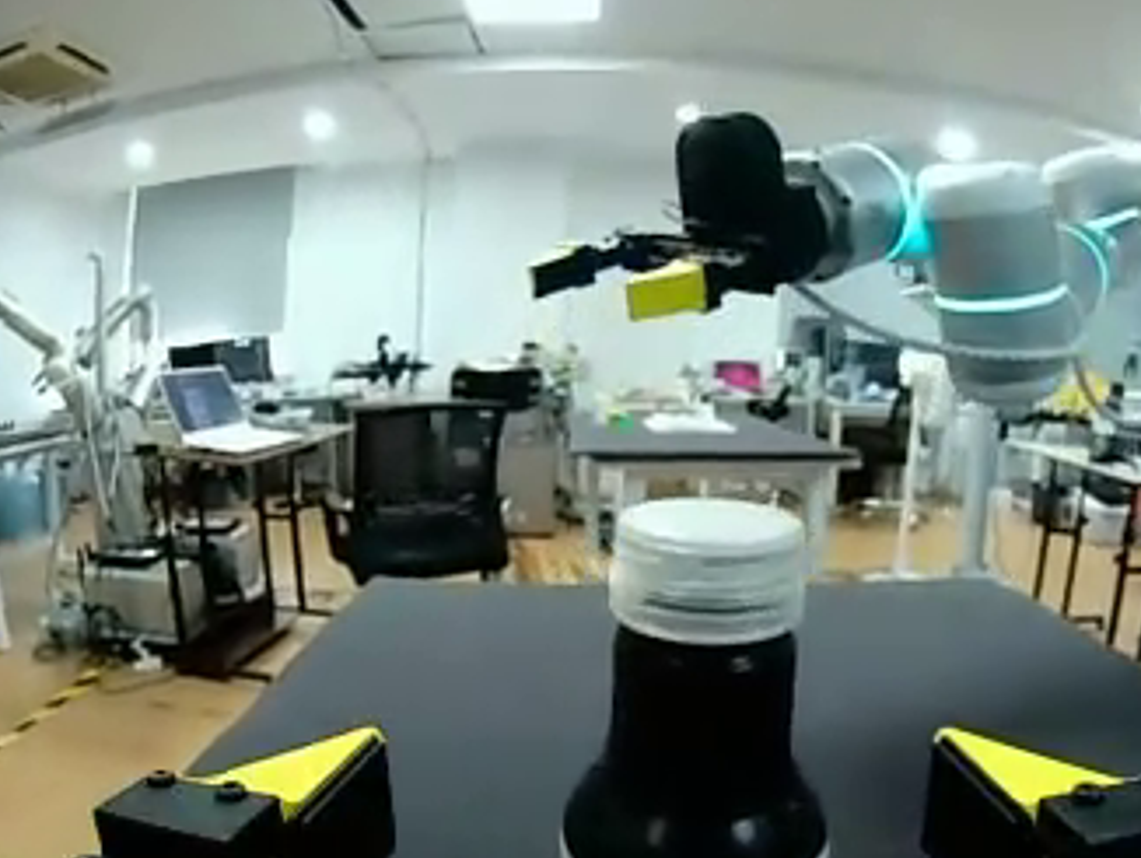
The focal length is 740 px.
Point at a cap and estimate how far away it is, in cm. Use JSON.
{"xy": [708, 572], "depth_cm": 14.0}
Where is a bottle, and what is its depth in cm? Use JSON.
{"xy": [694, 845], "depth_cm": 13.9}
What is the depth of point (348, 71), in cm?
302.9
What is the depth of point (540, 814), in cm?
35.6
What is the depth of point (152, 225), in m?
4.172
